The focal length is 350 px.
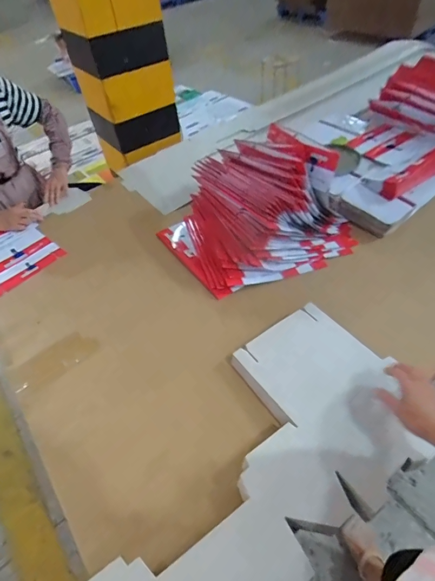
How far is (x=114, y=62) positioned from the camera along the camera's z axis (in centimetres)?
171.5

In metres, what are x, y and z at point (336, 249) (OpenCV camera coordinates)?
(0.339, -0.116, 0.992)

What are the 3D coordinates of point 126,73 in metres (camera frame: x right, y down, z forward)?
(-0.460, -1.097, 1.773)

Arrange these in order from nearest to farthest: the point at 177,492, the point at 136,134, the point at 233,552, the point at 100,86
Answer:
the point at 233,552
the point at 177,492
the point at 100,86
the point at 136,134

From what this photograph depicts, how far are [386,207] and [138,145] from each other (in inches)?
58.80

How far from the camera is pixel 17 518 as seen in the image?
4.067 feet

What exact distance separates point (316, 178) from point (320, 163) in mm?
44

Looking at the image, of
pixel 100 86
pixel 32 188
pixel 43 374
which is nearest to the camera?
pixel 43 374

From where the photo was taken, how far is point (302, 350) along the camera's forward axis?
734 millimetres

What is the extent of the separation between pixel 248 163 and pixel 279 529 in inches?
35.73

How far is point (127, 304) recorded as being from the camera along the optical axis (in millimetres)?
912

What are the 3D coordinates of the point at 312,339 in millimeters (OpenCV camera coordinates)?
(202, 102, 739)

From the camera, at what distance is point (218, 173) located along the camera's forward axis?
1.013m

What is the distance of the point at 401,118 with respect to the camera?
1.267 metres

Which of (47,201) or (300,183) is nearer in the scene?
(300,183)

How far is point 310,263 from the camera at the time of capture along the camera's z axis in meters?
0.965

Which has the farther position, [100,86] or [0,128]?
[100,86]

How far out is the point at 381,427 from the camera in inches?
25.55

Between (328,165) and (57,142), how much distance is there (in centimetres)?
98.3

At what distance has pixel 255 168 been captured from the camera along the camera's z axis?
1.002 m

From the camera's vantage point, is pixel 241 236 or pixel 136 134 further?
pixel 136 134

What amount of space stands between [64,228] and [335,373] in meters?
0.909

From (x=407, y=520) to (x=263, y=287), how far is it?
900mm
